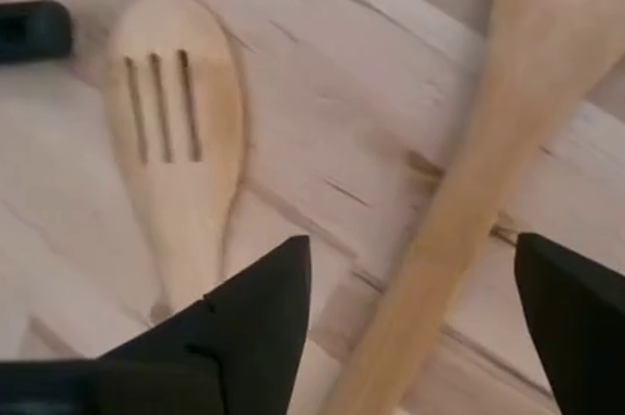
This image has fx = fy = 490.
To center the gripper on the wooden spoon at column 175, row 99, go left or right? Left, judging by the image.
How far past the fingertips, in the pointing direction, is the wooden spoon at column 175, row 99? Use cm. Something like 8.7 centimetres.
